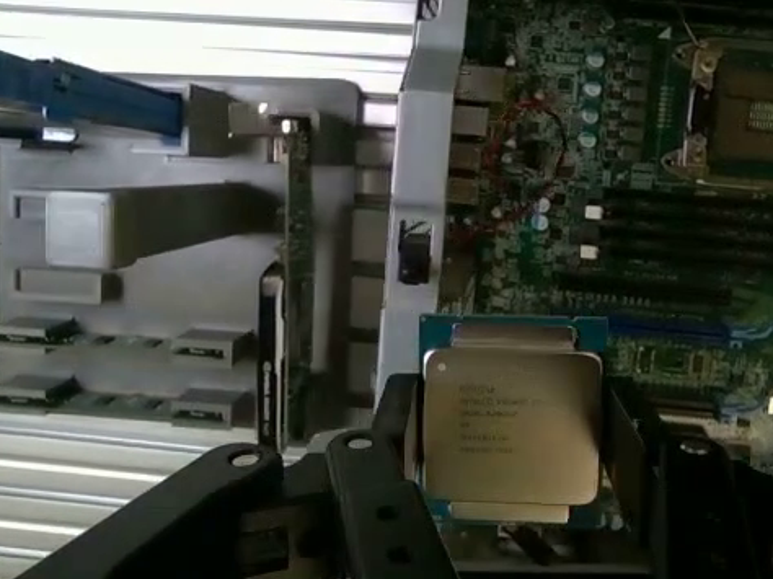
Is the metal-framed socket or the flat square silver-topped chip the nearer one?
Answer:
The flat square silver-topped chip.
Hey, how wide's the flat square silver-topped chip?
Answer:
1.5 in.
